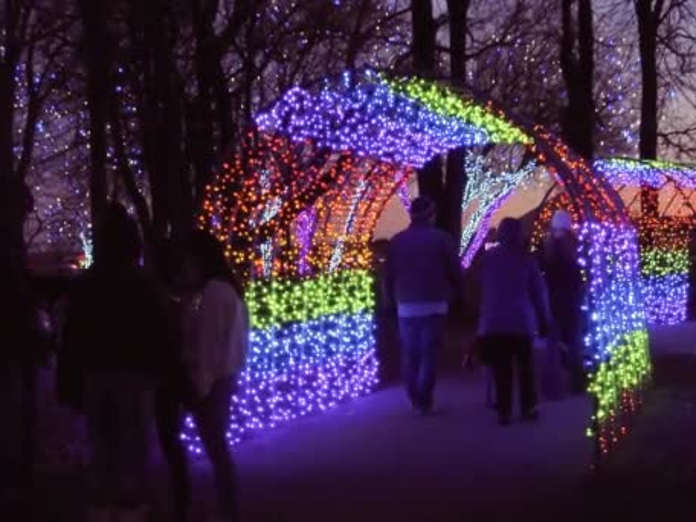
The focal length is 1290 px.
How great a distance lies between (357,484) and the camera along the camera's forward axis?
8.45 m

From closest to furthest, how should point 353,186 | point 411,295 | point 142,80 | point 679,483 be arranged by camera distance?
point 679,483 < point 411,295 < point 353,186 < point 142,80

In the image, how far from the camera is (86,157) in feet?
94.1

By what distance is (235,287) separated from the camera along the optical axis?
7.63m

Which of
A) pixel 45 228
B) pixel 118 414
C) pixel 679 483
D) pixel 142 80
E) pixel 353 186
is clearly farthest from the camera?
pixel 45 228

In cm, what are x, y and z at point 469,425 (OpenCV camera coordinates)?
(101, 136, 1070)

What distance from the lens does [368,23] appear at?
25187 mm

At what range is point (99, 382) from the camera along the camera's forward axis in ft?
20.4

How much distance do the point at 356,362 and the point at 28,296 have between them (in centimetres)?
516

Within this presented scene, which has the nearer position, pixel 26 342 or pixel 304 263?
pixel 26 342

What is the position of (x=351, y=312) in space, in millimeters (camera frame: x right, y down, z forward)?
(37, 493, 12450)

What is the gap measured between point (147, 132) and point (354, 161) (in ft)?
30.6

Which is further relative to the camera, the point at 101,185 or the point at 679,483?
the point at 101,185

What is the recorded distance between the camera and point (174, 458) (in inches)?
289

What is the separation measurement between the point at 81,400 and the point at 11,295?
168 centimetres

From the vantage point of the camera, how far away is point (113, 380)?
6.23 metres

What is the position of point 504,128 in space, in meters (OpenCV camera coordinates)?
(1.38, -1.16, 11.35)

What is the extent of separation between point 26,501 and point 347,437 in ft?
9.48

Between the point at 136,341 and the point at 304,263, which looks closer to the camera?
the point at 136,341

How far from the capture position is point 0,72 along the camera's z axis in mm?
21136

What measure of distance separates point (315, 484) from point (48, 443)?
131 inches

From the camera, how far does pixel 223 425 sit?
7349mm

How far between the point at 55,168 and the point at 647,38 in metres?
16.1
